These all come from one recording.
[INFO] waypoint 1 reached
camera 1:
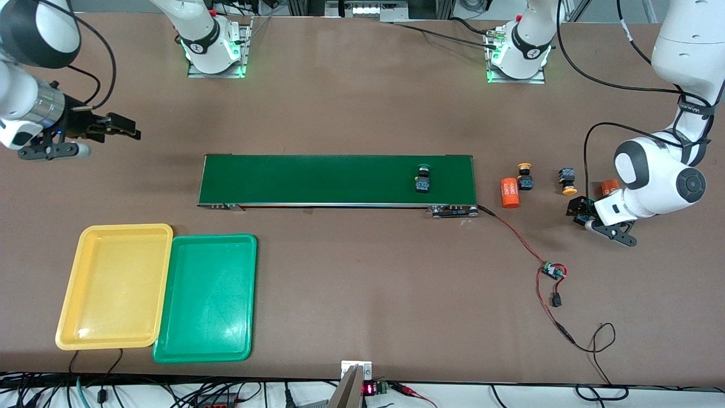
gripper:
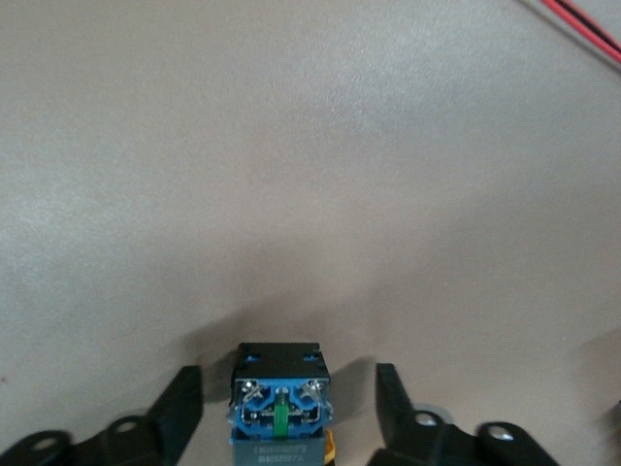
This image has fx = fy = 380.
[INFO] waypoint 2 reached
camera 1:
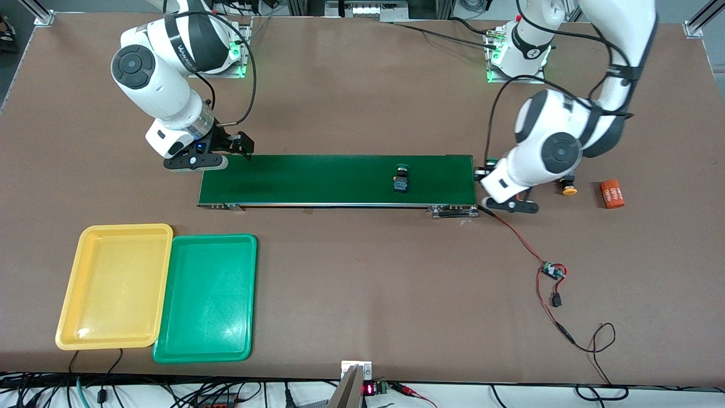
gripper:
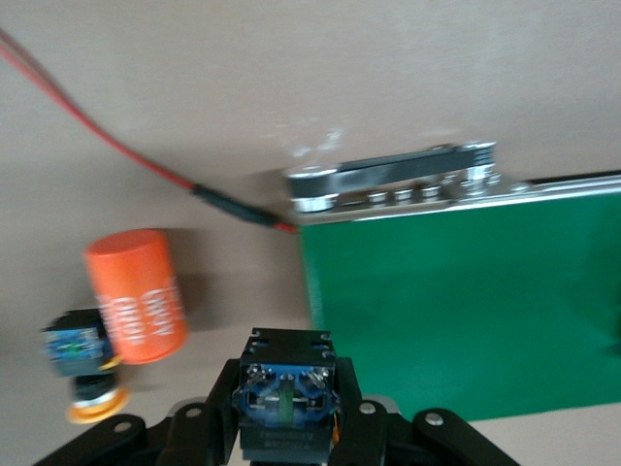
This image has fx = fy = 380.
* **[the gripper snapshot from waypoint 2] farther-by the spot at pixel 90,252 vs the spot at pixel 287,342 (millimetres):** 91
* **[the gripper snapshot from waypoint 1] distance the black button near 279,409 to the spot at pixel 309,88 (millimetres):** 117
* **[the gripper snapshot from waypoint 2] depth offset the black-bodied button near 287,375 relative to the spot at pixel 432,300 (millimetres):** -88
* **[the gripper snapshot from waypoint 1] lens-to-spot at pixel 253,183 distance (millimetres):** 144
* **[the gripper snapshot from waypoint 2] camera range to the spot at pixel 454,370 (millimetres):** 233
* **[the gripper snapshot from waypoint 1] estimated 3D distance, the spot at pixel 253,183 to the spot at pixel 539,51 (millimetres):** 125
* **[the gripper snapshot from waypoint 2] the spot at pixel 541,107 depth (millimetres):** 249
